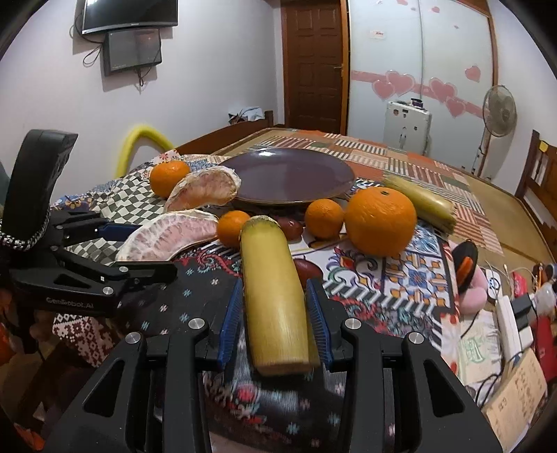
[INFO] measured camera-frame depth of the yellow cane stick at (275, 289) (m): 0.108
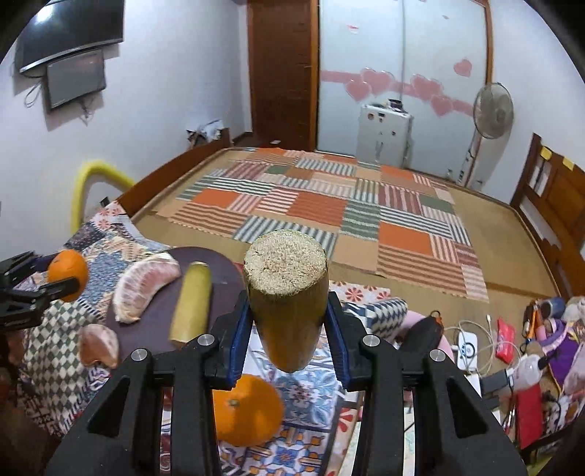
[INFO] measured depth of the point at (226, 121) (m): 2.229
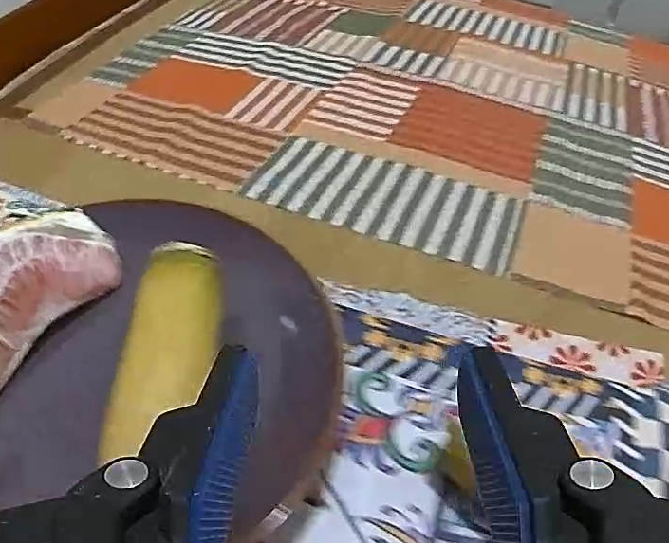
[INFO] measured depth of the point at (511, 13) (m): 1.031
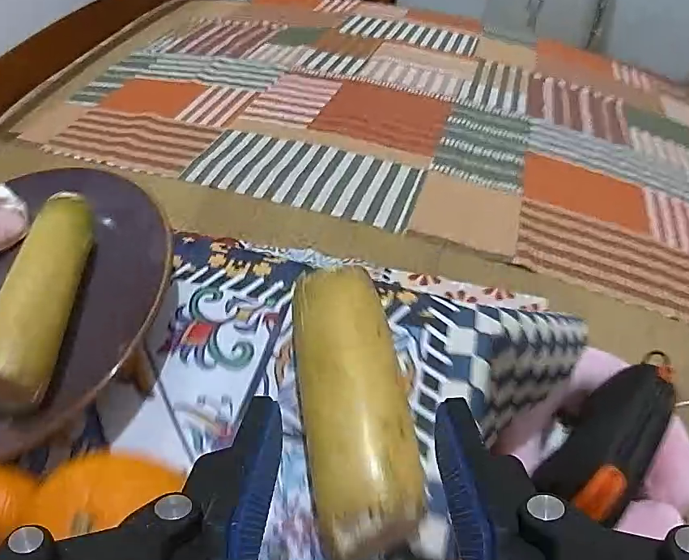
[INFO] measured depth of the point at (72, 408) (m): 0.161
